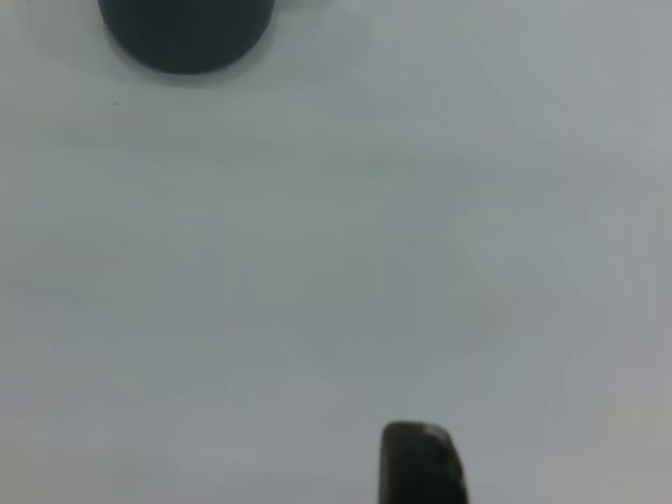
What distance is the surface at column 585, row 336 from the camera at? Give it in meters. 0.518 m
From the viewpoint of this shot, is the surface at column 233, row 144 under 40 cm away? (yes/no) no
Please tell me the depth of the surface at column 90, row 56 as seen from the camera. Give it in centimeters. 55.9 cm
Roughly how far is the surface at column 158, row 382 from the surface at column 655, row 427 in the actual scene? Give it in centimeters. 22.5 cm
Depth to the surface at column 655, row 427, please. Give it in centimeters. 50.2 cm
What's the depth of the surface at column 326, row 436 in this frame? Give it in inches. 19.0 in
